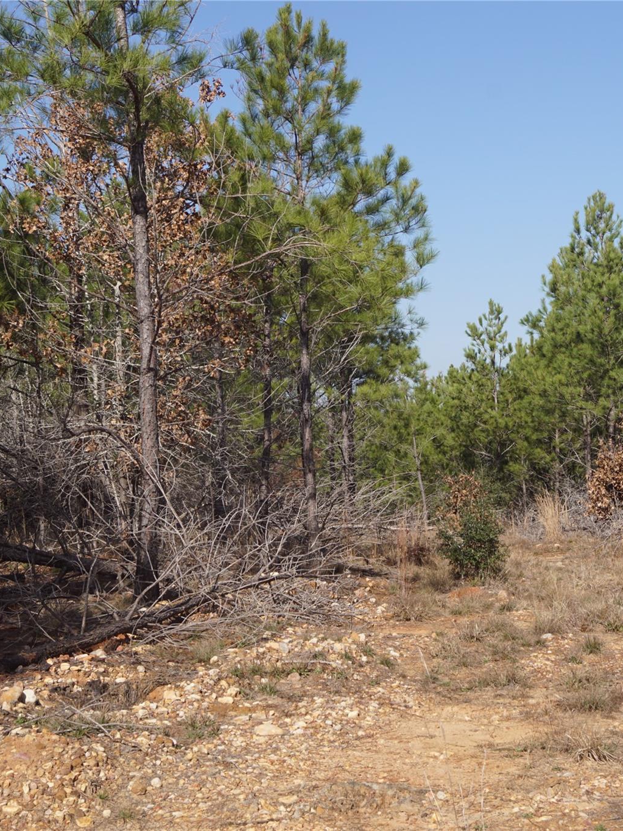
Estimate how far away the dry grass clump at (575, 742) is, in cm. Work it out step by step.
Edges: (533, 743), (616, 748)
True size ≈ 40.7 cm
Apparent size = √((616 − 533)² + (748 − 743)²) = 83 px
Focal length ≈ 1560 px
Depth = focal length × true size ÷ apparent size = 1560 × 40.7 ÷ 83 = 765.0 cm
